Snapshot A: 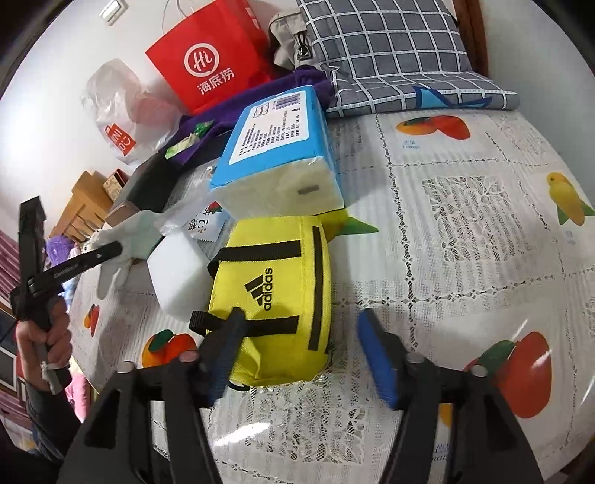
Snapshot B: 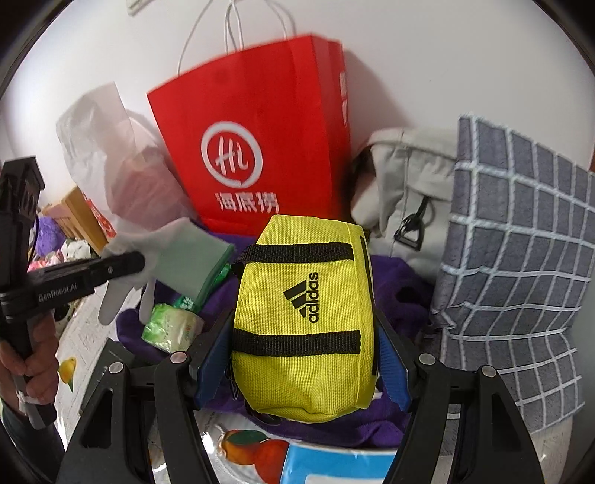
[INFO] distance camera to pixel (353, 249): 4.6 inches
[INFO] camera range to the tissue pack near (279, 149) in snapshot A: 5.7 inches
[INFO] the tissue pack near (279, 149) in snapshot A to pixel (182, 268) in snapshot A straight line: 4.4 inches
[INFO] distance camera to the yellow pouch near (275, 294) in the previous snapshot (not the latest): 4.8 inches
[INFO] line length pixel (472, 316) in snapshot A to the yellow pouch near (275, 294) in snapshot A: 4.4 inches
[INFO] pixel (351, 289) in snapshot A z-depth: 5.4 inches
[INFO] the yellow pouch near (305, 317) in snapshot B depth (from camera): 3.9 inches
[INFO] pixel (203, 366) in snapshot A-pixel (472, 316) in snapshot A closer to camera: Pixel (203, 366) in snapshot A
